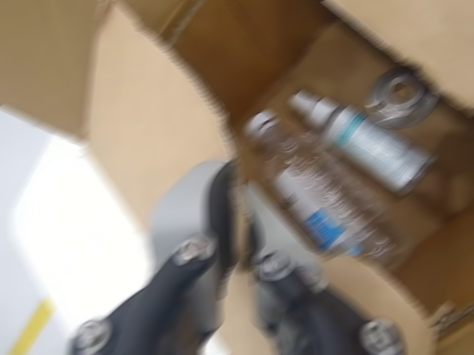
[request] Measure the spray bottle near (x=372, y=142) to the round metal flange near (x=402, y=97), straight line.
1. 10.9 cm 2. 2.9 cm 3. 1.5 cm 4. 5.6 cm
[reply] 4
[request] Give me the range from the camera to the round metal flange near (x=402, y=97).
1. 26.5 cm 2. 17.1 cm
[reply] 1
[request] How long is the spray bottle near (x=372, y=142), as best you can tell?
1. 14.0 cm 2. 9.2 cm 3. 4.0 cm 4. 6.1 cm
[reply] 1
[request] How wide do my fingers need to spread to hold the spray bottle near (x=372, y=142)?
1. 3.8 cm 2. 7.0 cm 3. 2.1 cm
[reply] 1
